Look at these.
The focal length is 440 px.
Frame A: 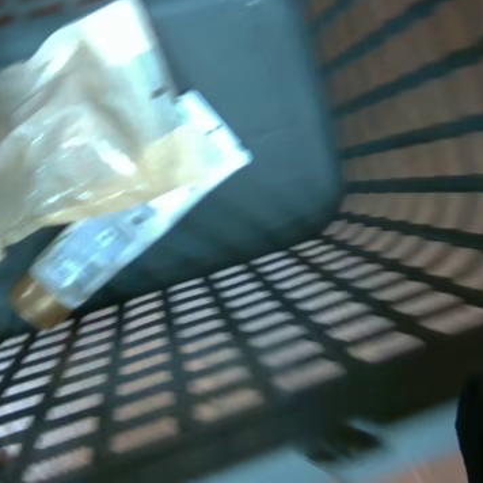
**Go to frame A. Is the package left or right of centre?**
Left

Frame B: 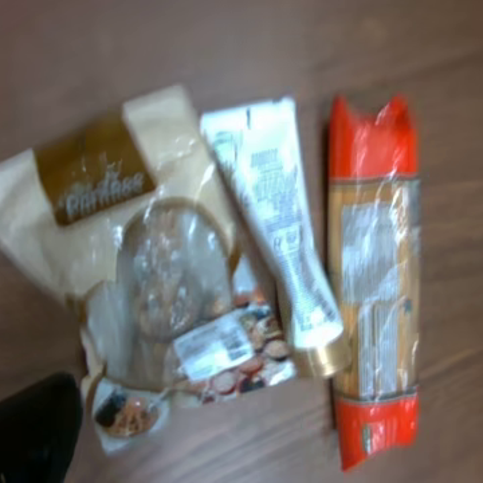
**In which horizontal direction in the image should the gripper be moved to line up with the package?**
Right

